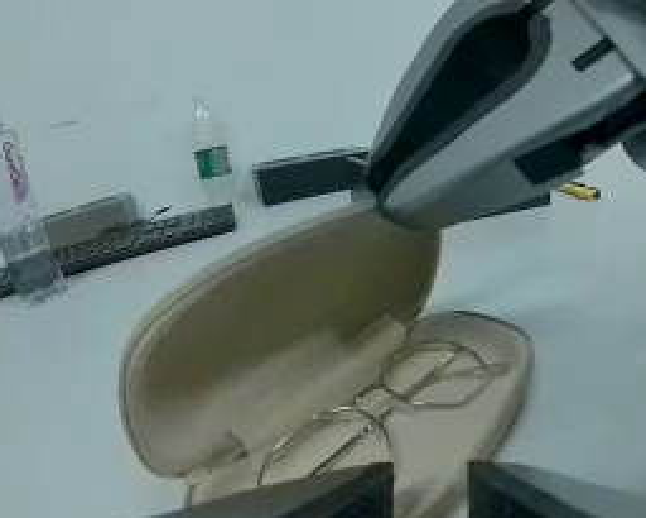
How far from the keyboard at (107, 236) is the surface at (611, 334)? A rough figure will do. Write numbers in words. Seventy centimetres
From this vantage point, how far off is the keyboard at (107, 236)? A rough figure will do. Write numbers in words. Sixty-three centimetres
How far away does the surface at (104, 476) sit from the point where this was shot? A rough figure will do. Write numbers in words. Eighteen centimetres
